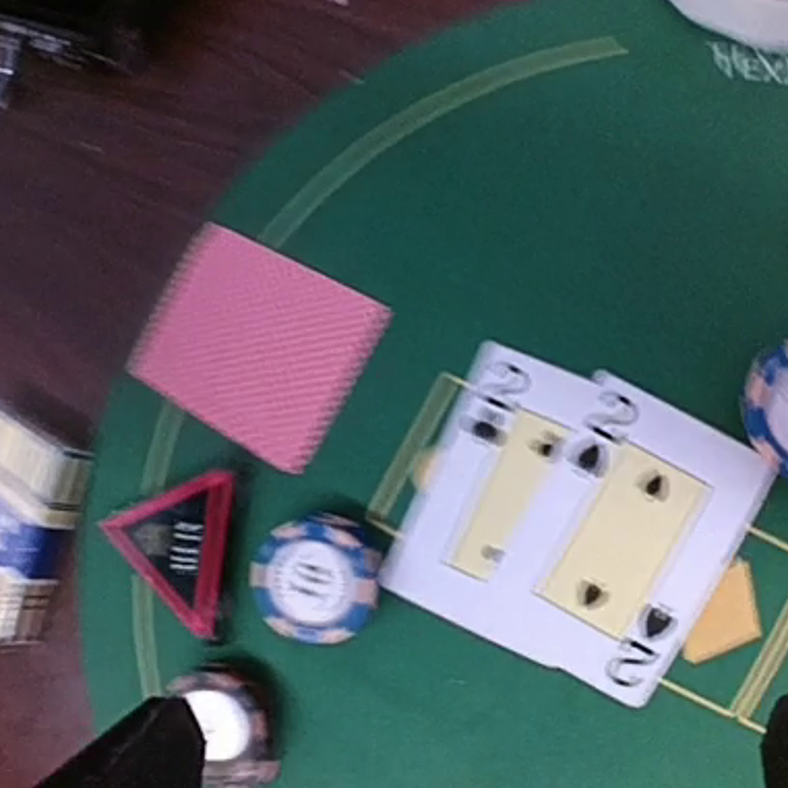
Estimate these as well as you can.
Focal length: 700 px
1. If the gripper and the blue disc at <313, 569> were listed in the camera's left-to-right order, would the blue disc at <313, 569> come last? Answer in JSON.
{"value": "no"}
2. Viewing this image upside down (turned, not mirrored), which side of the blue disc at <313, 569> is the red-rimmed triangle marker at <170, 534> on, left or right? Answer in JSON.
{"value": "right"}
